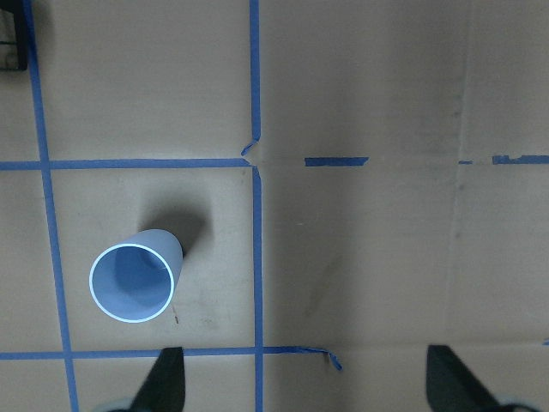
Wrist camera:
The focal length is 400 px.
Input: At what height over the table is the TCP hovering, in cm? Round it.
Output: 31
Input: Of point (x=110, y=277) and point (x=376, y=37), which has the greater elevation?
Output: point (x=110, y=277)
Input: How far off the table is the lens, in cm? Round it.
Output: 46
